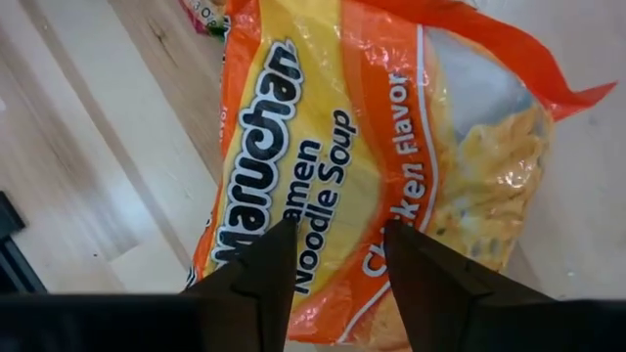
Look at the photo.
Depth aside, aligning with the ramen packet seen at (x=341, y=155) needs a move of 0.1 inches to the left and 1.1 inches up.
